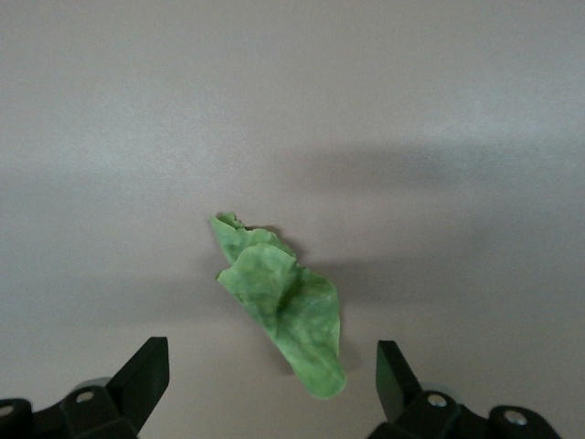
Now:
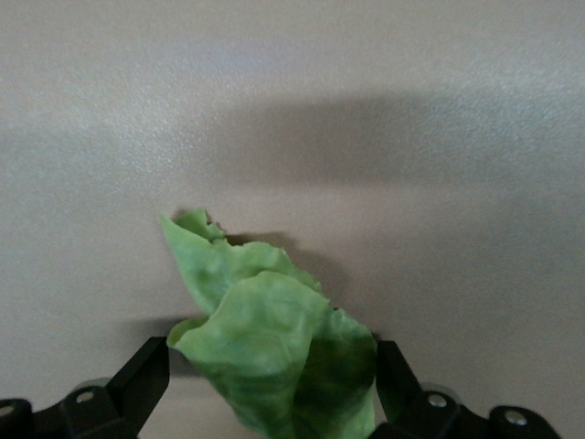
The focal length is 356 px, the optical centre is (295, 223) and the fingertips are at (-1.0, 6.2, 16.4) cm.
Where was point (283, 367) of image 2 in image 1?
[269, 289]
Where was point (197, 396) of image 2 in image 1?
[226, 318]
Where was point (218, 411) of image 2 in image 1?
[237, 328]
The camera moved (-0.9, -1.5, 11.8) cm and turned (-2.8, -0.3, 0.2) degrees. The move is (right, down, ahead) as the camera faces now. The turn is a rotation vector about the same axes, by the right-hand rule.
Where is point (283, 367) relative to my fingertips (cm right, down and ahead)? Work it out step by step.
Same point in image 1: (269, 289)
Lens distortion: small
Corrected for the turn = (269, 289) rotated by (2.8, 0.3, -0.2) degrees = (271, 271)
Parallax in y = 271 - 367 = -96 px
Pixels from centre = 271 - 223 = 48 px
Depth = (focal length · move down - pixels from centre · move ahead) / parallax = (356 · (-1.5) - 48 · 11.8) / (-96) = (-534 - 566.4) / (-96) = -1100.4 / (-96) = 11.5 cm
Right of the camera = (x - centre x) · depth / focal length = (283 - 295) · 11.5 / 356 = -0.4 cm
Down from the camera = (y - centre y) · depth / focal length = (367 - 223) · 11.5 / 356 = 4.7 cm
From the fingertips = (right, down, depth) - fingertips = (-0.4, 4.7, 11.5) - (-1.0, 6.2, 16.4) = (0.6, -1.5, -4.9) cm
If I closed now, would that point be between the fingertips? no
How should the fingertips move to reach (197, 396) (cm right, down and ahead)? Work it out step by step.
Same point in image 1: (226, 318)
Lens distortion: small
Corrected for the turn = (226, 318) rotated by (2.8, 0.3, -0.2) degrees = (229, 300)
Parallax in y = 300 - 396 = -96 px
Pixels from centre = 300 - 223 = 77 px
Depth = (focal length · move down - pixels from centre · move ahead) / parallax = (356 · (-1.5) - 77 · 11.8) / (-96) = (-534 - 908.6) / (-96) = -1442.6 / (-96) = 15.0 cm
Right of the camera = (x - centre x) · depth / focal length = (197 - 295) · 15.0 / 356 = -4.1 cm
Down from the camera = (y - centre y) · depth / focal length = (396 - 223) · 15.0 / 356 = 7.3 cm
From the fingertips = (right, down, depth) - fingertips = (-4.1, 7.3, 15.0) - (-1.0, 6.2, 16.4) = (-3.1, 1.1, -1.4) cm
If I closed now, would that point be between the fingertips? maybe
